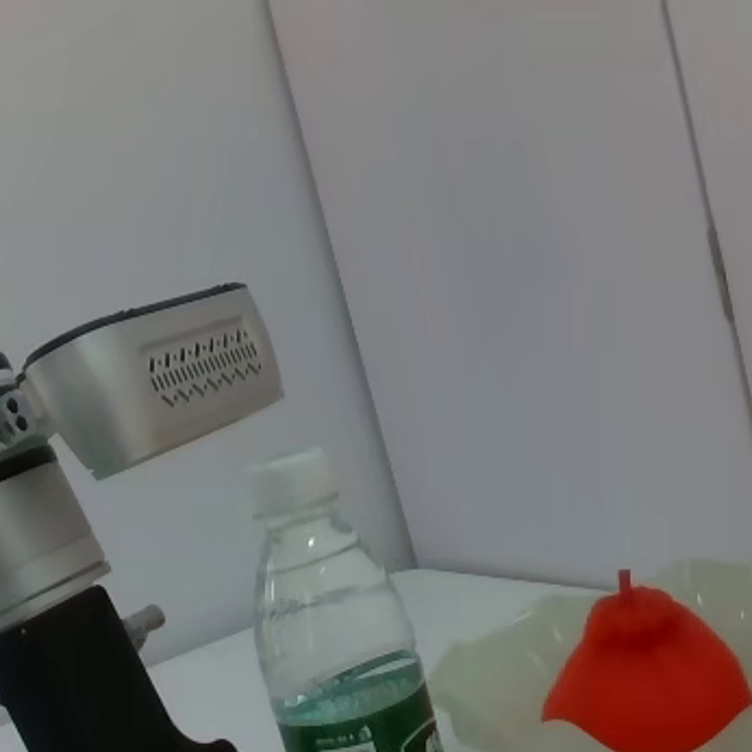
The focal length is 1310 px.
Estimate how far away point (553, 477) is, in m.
0.863
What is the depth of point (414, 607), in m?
0.934
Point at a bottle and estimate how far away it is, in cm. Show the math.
Location: (335, 642)
Endpoints: (273, 704), (420, 665)
Size in pixels = sqrt((420 - 273)^2 + (704 - 665)^2) = 152 px
Physical size ≈ 5.7 cm
Distance from the camera = focal length * physical size / size in pixels = 1310 * 5.7 / 152 = 49.1 cm
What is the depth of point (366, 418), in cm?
105.8
